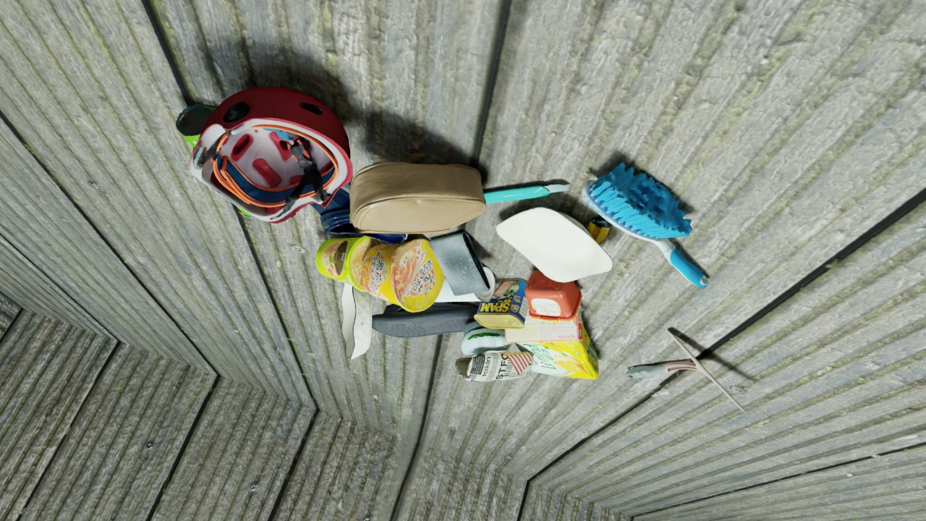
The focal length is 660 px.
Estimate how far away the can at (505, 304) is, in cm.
129.7
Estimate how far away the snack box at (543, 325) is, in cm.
130.3
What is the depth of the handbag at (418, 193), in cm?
99.9
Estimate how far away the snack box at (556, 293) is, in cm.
121.2
